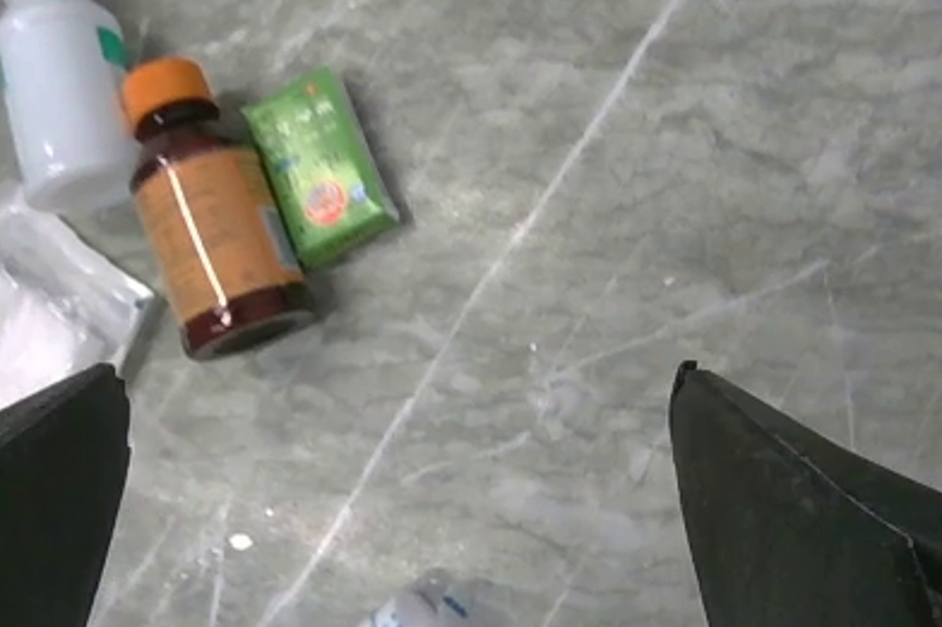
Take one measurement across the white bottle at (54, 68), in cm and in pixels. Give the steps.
Physical span: about 4.3 cm
Endpoints: (1, 81), (126, 53)
Apparent span = sqrt((126 - 1)^2 + (81 - 53)^2) = 128 px
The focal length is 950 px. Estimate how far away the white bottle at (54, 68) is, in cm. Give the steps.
Depth = focal length * physical span / apparent span = 950 * 4.3 / 128 = 31.9 cm
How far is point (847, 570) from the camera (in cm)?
8.6
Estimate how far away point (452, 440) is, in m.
0.31
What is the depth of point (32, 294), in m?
0.35
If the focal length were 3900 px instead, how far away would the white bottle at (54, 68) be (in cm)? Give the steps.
Depth = focal length * physical span / apparent span = 3900 * 4.3 / 128 = 131.0 cm
